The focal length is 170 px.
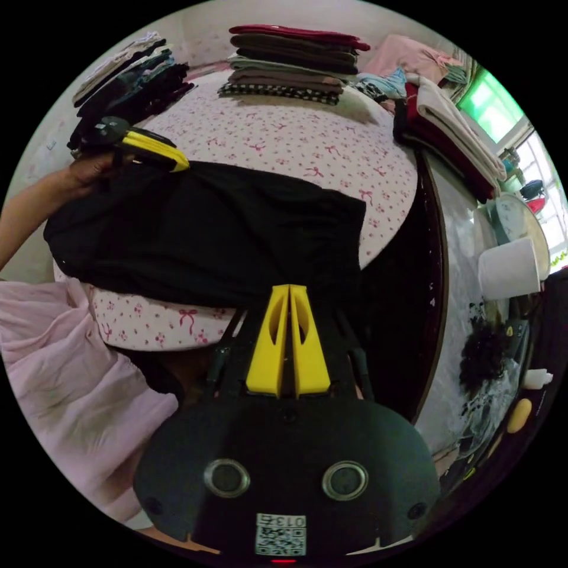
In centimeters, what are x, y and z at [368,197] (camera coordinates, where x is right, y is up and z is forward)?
(17.1, 18.8, 28.7)

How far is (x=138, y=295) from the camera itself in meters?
0.235

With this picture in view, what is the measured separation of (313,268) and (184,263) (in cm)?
20.7

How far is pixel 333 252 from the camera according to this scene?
251 millimetres

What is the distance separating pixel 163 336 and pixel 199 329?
0.073 metres

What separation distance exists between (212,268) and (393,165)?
505 mm

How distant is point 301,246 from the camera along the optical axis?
0.822 ft

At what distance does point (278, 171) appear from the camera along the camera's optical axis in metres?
0.283

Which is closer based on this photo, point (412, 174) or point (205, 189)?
point (205, 189)

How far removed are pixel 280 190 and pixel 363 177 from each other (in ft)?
0.669

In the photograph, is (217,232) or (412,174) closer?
(217,232)

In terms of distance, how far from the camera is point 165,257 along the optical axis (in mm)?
237

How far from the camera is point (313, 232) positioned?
0.834ft

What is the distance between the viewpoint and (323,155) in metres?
0.299

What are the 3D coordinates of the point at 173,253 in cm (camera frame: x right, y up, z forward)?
(-18.8, 6.0, 23.9)

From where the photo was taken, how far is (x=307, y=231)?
254 millimetres

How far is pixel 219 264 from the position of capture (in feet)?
0.794

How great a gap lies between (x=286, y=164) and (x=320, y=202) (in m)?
0.135

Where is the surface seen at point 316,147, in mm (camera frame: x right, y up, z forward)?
(75, 335, 303)

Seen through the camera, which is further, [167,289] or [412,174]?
[412,174]

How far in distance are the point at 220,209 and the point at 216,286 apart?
133mm
